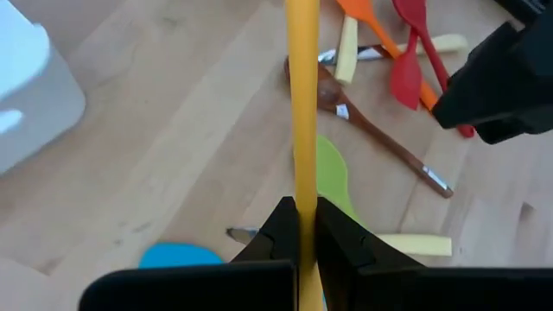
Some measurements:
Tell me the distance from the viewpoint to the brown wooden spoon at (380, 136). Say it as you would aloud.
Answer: twenty-eight centimetres
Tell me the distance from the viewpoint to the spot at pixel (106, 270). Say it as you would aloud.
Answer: twenty centimetres
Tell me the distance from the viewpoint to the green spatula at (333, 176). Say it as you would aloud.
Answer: twenty-five centimetres
